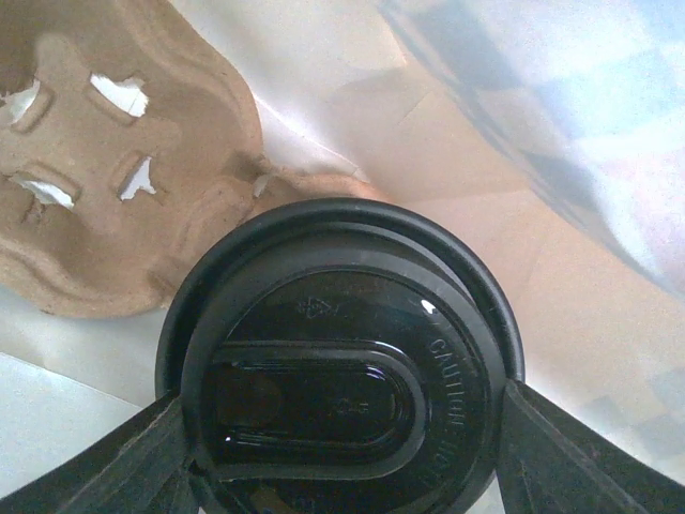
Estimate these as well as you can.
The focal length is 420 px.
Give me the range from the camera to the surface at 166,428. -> 0.081 m
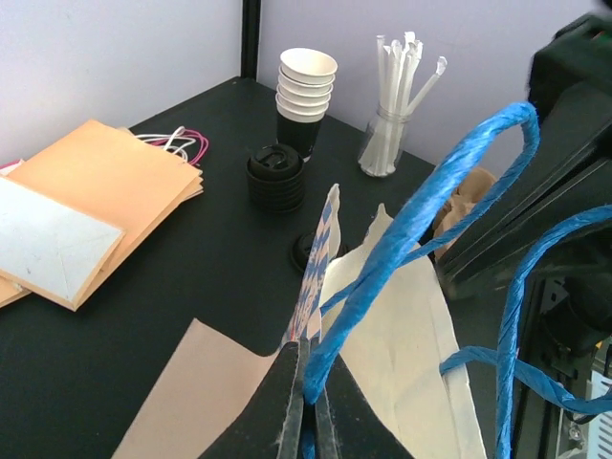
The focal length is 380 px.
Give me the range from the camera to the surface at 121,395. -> 0.381 m
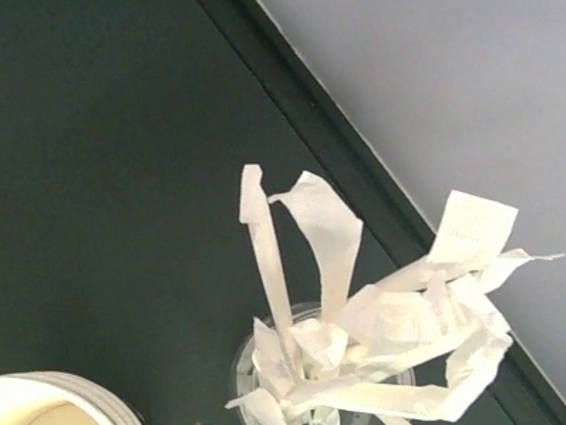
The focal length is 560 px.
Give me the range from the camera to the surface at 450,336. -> 0.116 m
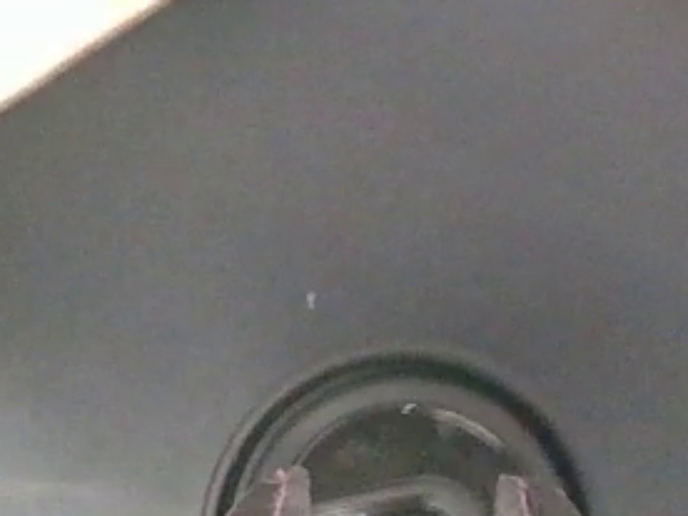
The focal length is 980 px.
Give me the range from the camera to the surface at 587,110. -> 0.365 m
